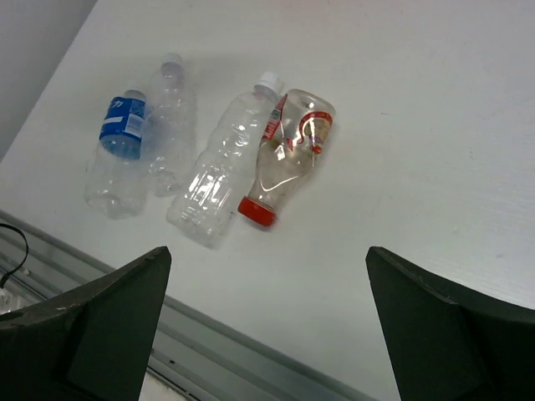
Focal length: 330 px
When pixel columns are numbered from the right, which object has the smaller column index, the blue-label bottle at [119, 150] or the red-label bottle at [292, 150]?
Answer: The red-label bottle
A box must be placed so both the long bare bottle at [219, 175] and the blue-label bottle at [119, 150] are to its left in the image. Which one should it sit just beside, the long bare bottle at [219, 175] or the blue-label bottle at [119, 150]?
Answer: The long bare bottle
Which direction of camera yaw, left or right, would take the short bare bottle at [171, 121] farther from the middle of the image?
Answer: Right
